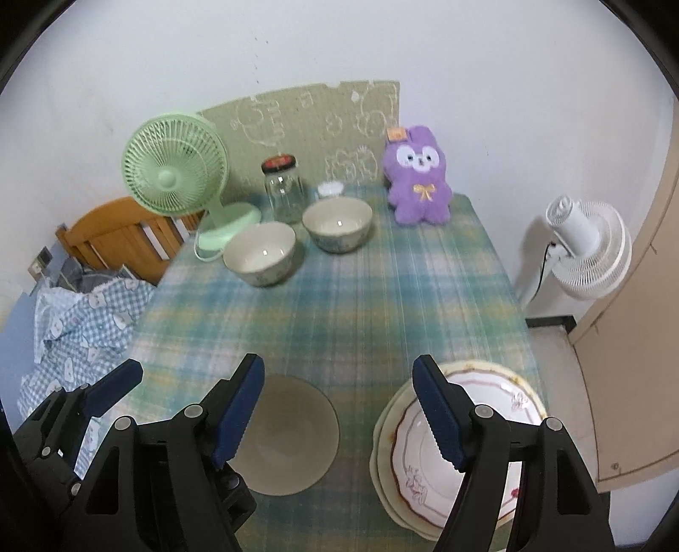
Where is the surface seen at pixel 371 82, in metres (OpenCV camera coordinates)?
(0.072, -0.440, 0.419)

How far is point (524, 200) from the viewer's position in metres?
0.580

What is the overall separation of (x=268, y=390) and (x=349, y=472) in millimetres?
134

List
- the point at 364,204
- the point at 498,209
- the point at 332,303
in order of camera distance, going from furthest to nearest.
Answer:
1. the point at 498,209
2. the point at 364,204
3. the point at 332,303

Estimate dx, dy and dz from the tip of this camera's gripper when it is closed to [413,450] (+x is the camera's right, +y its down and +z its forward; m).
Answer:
(0.076, 0.125, 0.093)

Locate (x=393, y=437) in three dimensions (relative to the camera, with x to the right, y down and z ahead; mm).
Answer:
(55, 147, 228)

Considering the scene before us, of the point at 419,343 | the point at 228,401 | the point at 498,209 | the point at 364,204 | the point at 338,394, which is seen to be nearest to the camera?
the point at 228,401

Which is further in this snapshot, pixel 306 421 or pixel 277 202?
pixel 277 202

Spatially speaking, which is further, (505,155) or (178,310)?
(505,155)

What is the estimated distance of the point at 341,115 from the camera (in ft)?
1.589

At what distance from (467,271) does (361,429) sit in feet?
1.033

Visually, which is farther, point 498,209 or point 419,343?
point 498,209

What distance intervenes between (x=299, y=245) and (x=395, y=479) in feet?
1.421

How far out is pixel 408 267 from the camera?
43.9cm

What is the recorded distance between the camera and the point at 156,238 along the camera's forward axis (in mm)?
743

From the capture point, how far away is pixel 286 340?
0.372 metres

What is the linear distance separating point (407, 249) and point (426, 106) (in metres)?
0.334

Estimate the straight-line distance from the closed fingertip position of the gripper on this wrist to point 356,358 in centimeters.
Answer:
22.2

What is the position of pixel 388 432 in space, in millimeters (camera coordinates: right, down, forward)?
(52, 144, 236)

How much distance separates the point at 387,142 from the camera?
19.46 inches

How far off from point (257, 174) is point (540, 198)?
80.2cm

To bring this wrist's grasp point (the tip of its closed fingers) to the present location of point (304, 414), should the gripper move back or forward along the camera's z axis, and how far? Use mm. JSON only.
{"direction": "forward", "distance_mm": 109}

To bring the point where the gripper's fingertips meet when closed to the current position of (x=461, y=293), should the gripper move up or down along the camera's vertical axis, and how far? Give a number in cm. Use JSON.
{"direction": "up", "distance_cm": 3.3}

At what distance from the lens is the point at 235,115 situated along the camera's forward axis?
478 mm

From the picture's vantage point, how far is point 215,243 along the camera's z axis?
53.3 cm

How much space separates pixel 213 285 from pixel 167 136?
0.292 m

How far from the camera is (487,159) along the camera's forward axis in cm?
51.6
